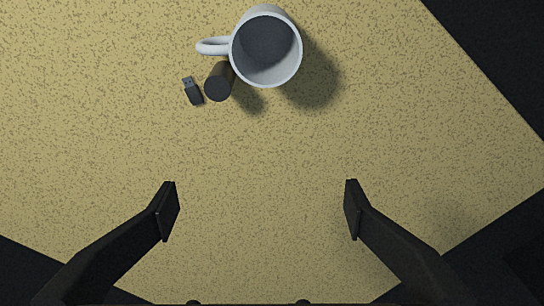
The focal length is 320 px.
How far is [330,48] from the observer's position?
36.6 cm

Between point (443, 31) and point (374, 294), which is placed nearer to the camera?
point (443, 31)

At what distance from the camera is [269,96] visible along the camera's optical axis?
0.393 m

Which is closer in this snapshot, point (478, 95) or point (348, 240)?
point (478, 95)

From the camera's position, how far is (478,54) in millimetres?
1276

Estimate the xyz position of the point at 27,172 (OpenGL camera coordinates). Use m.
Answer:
(-0.343, -0.027, -0.443)

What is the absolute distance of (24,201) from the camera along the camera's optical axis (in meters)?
0.468

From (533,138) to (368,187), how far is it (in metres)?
0.226

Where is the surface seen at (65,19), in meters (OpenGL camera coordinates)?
(-0.228, 0.146, -0.348)

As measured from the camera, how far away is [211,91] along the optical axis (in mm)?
323

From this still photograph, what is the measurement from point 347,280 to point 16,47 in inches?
23.03

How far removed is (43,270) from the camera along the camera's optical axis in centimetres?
185.5

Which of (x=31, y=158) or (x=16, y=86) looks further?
(x=31, y=158)

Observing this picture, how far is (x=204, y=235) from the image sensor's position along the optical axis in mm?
505

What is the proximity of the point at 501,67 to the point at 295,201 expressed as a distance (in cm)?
130.4

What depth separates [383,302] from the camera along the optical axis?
2.038 m

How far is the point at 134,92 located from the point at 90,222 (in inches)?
9.30

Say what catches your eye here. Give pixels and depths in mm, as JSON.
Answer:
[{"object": "plug", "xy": [192, 91], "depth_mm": 381}, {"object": "mug", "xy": [259, 47], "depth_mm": 360}, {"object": "cylinder", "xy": [219, 82], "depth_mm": 318}]
